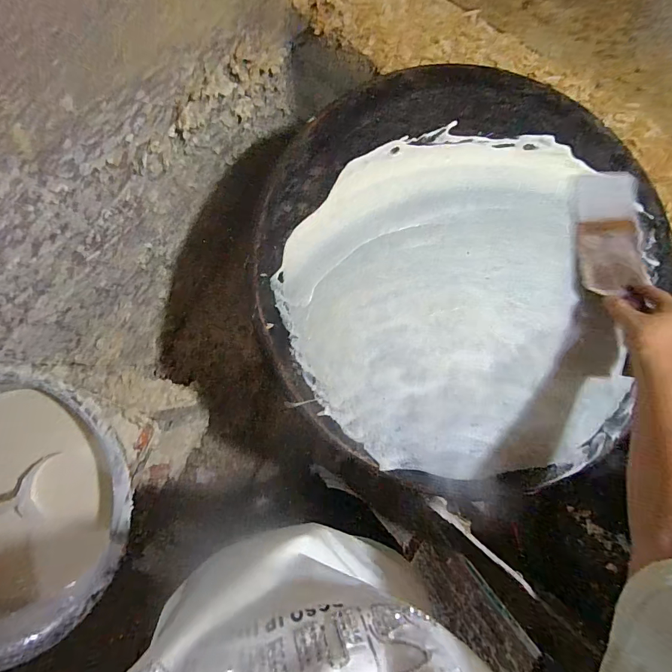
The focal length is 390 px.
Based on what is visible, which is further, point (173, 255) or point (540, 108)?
point (173, 255)

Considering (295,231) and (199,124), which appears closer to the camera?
(295,231)

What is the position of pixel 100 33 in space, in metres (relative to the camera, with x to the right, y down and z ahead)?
(-0.271, -0.349, 0.430)

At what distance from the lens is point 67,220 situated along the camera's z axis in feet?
1.831

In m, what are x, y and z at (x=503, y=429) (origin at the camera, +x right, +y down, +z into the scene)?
(0.232, 0.128, 0.542)

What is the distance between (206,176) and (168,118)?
199 mm

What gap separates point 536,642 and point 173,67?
1142 millimetres

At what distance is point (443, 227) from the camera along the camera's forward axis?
549 mm

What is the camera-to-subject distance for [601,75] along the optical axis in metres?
0.686

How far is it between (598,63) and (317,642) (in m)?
0.923

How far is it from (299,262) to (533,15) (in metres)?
0.624

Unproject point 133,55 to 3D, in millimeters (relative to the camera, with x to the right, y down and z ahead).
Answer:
(-260, -362, 482)

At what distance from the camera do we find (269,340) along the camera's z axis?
0.534m

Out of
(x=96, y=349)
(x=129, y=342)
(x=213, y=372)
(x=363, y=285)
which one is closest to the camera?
(x=363, y=285)

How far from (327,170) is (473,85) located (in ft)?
0.859

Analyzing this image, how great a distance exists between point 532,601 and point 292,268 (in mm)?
789

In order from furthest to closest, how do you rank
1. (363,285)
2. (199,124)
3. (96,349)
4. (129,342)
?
(129,342)
(96,349)
(199,124)
(363,285)

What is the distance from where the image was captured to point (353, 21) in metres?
0.670

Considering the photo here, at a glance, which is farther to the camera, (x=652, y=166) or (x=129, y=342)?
(x=129, y=342)

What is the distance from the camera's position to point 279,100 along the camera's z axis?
0.895 meters

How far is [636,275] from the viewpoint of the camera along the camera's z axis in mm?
528

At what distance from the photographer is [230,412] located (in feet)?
3.974

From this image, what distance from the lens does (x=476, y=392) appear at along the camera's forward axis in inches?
21.27
